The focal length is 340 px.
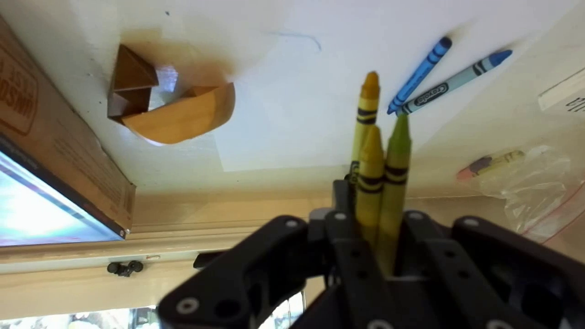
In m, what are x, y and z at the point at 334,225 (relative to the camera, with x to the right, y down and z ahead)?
(0.014, 0.021, 0.120)

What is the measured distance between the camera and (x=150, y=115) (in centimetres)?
20.1

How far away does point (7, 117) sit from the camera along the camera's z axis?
0.519 ft

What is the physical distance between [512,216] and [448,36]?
0.988 feet

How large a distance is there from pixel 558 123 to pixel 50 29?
0.429 meters

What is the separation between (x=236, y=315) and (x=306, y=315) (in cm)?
1.8

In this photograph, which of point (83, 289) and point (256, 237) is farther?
point (83, 289)

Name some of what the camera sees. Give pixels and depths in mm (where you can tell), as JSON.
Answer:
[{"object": "crumpled clear plastic bag", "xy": [539, 182]}, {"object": "pale-wrapped blue crayon", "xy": [456, 82], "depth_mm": 243}, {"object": "dark blue crayon", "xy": [418, 75], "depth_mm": 230}, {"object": "angular brown block", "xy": [130, 80], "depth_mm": 185}, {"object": "pale counter", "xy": [173, 169], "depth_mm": 363}, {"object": "screen", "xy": [45, 205], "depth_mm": 233}]

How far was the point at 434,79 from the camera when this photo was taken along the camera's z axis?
246 mm

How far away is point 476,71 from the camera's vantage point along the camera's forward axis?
23.2cm

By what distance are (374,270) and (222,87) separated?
0.155 metres

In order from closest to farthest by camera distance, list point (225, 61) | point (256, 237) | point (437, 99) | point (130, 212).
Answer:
point (256, 237) → point (225, 61) → point (437, 99) → point (130, 212)

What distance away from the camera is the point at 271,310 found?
0.109 m

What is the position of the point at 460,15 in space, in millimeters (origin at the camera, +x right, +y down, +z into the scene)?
(93, -84, 188)

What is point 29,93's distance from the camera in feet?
0.585

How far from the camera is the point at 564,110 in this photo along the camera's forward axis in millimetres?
288

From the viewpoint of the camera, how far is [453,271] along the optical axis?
89mm
